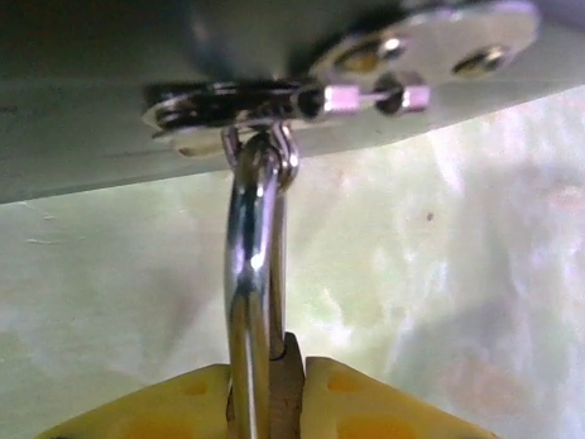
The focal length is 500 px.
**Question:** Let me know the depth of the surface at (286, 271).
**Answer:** Approx. 13.0 centimeters

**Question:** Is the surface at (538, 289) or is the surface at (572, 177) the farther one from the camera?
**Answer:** The surface at (572, 177)

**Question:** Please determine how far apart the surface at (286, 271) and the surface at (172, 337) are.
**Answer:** Approx. 3.6 centimeters

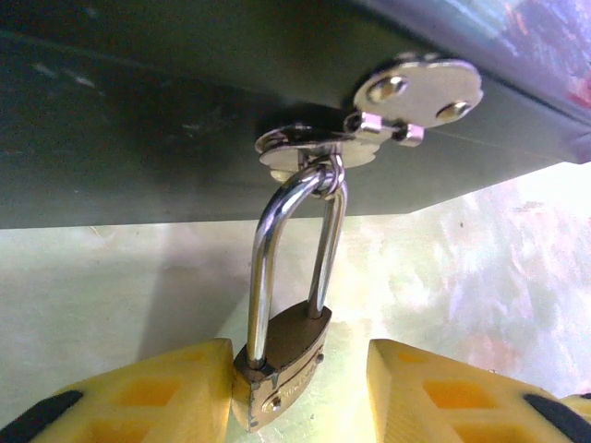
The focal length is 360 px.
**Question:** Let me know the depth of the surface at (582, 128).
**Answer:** Approx. 8.4 centimeters

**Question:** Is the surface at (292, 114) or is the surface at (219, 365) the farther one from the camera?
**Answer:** The surface at (219, 365)

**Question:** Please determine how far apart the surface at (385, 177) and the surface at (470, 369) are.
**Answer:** Approx. 4.9 centimeters

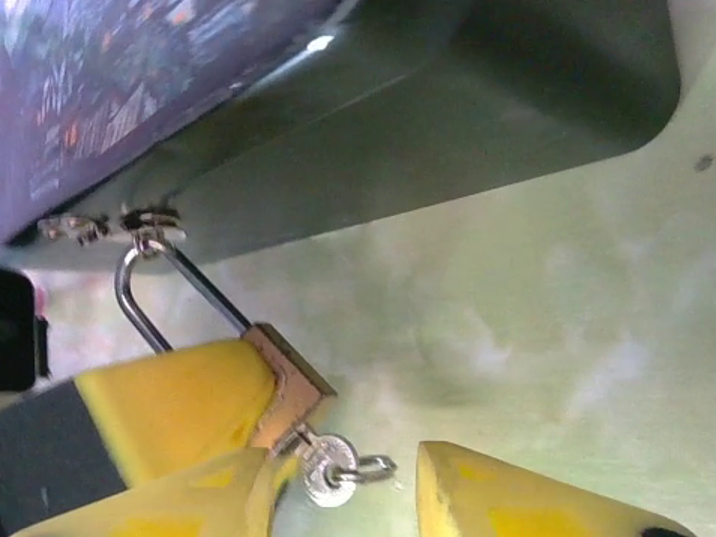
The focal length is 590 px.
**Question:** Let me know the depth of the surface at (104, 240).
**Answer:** Approx. 16.1 centimeters

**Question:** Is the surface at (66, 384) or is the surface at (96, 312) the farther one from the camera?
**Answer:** The surface at (96, 312)

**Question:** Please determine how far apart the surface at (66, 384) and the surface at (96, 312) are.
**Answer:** Approx. 23.5 centimeters

